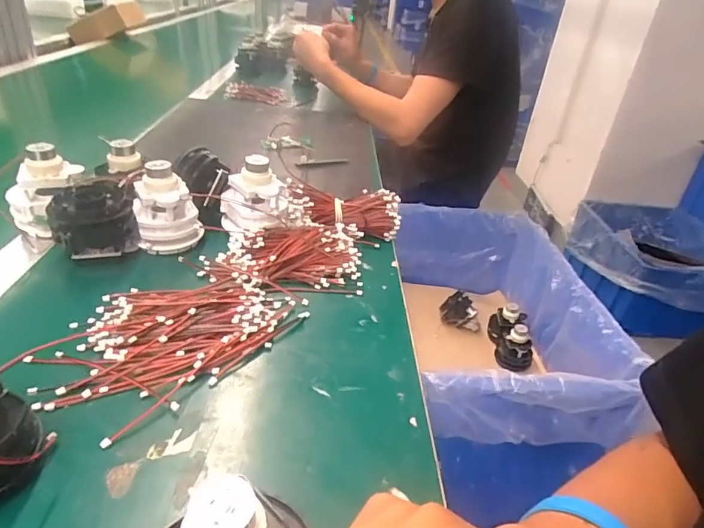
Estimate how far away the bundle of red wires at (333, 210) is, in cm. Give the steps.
Edge pixels: (288, 190), (400, 218)
True span: about 13.3 cm
Span in the image = sqrt((400 - 288)^2 + (218 - 190)^2) = 115 px
Focal length: about 470 px
Depth = focal length * true span / span in the image = 470 * 13.3 / 115 = 54.4 cm
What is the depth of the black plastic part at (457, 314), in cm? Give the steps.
Edge pixels: (459, 290), (459, 328)
True span: about 8.0 cm
Span in the image = 328 - 290 = 38 px
Depth = focal length * true span / span in the image = 470 * 8.0 / 38 = 98.9 cm
